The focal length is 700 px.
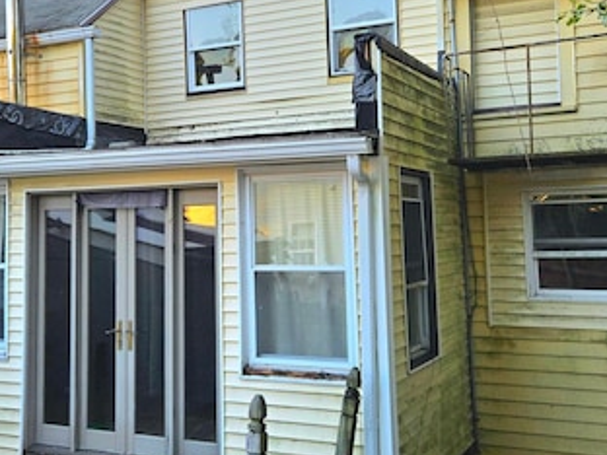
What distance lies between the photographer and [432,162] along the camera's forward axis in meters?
6.65

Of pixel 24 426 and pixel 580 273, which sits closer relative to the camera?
pixel 24 426

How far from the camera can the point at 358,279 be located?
17.3 feet

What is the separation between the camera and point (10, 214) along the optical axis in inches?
241

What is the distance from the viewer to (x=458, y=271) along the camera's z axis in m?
7.34

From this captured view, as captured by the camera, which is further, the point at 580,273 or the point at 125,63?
the point at 125,63

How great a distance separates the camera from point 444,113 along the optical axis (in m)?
7.14

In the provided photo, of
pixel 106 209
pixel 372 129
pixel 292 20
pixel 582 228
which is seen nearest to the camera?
pixel 372 129

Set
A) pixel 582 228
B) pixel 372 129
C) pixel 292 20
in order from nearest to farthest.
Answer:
pixel 372 129
pixel 582 228
pixel 292 20

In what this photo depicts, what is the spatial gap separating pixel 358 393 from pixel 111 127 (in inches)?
216

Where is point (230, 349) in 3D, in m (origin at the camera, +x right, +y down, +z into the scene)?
(-0.59, 0.96, 5.58)

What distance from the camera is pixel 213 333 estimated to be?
231 inches

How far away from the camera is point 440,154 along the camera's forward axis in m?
6.91

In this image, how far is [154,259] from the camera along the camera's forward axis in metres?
5.95

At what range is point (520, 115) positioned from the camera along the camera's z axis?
291 inches

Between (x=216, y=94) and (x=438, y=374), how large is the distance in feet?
15.9

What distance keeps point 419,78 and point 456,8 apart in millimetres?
1916

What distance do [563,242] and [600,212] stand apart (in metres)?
0.45

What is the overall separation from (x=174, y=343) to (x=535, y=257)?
3.84 metres

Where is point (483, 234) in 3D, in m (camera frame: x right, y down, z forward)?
(1.86, 0.06, 7.52)

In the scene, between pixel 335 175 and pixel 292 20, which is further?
pixel 292 20

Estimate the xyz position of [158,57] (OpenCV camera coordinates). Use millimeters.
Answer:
(-2097, -2461, 9757)

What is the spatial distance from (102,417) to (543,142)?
507 centimetres
